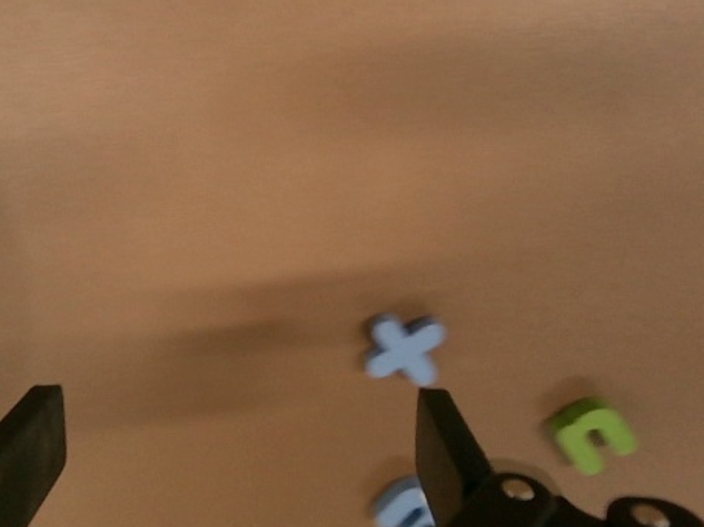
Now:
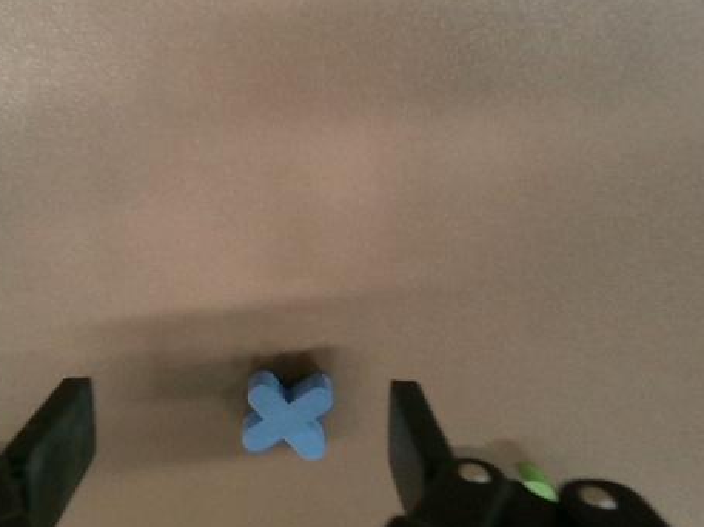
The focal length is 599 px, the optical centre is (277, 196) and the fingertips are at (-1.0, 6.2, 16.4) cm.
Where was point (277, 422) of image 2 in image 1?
[397, 352]
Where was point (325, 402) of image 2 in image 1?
[437, 337]
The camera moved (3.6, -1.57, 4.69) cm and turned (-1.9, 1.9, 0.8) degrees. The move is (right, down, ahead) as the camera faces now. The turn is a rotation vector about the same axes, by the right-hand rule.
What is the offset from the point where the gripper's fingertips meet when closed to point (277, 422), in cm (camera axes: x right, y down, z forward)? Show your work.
In image 1: (397, 352)
Lens distortion: small
Without the rotation = (397, 352) rotated by (1.9, -1.9, -0.8) degrees = (378, 329)
Disparity in x = 378 − 277 = 101 px
Pixels from centre = 378 − 277 = 101 px
Depth = (focal length × move right − pixels from centre × move ahead) / disparity = (599 × 3.6 − 101 × 4.69) / 101 = (2156.4 − 473.69) / 101 = 1682.71 / 101 = 16.7 cm
Right of the camera = (x − centre x) × depth / focal length = (277 − 277) × 16.7 / 599 = 0.0 cm
Down from the camera = (y − centre y) × depth / focal length = (422 − 196) × 16.7 / 599 = 6.3 cm
From the fingertips = (right, down, depth) − fingertips = (0.0, 6.3, 16.7) − (-1.0, 6.2, 16.4) = (1.0, 0.1, 0.3) cm
Would the fingertips close on that exact spot? yes
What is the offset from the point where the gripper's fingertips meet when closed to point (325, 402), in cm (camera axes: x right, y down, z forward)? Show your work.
In image 1: (437, 337)
Lens distortion: small
Without the rotation = (437, 337) rotated by (1.9, -1.9, -0.8) degrees = (417, 313)
Disparity in x = 417 − 325 = 92 px
Pixels from centre = 417 − 277 = 140 px
Depth = (focal length × move right − pixels from centre × move ahead) / disparity = (599 × 3.6 − 140 × 4.69) / 92 = (2156.4 − 656.6) / 92 = 1499.8 / 92 = 16.3 cm
Right of the camera = (x − centre x) × depth / focal length = (325 − 277) × 16.3 / 599 = 1.3 cm
Down from the camera = (y − centre y) × depth / focal length = (402 − 196) × 16.3 / 599 = 5.6 cm
From the fingertips = (right, down, depth) − fingertips = (1.3, 5.6, 16.3) − (-1.0, 6.2, 16.4) = (2.3, -0.6, -0.1) cm
Would the fingertips close on that exact spot? maybe
